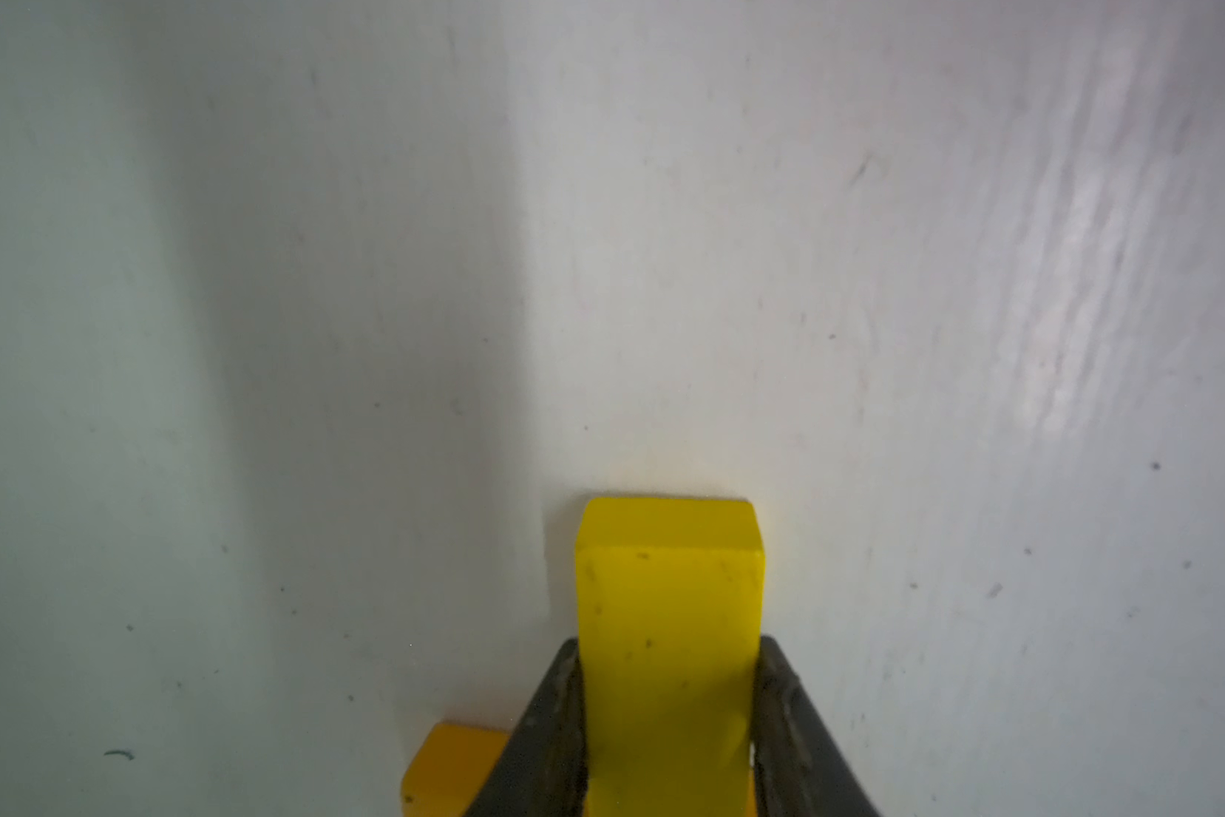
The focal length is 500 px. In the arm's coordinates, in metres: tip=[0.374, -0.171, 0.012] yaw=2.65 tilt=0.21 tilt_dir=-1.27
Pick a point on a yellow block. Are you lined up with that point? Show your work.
Yellow block: at (665, 595)
Going straight down, the gripper lands at: (673, 661)
Offset right in the image ≈ -0.001 m
Offset up in the image ≈ 0.022 m
Image right, in the arm's axes = (cos(yaw), sin(yaw)) = (cos(2.65), sin(2.65)) = (-0.882, 0.472)
Image up, in the arm's axes = (-sin(yaw), cos(yaw)) = (-0.472, -0.882)
Move = offset right × image right + offset up × image up = -0.001 × (-0.882, 0.472) + 0.022 × (-0.472, -0.882) = (-0.010, -0.020) m
Target = tip + move = (0.374, -0.171) + (-0.010, -0.020) = (0.364, -0.191) m
Length of the move = √((-0.010)² + (-0.020)²) = 0.022 m
Lined up (within 0.02 m)? 0.022 ≥ 0.02, so no
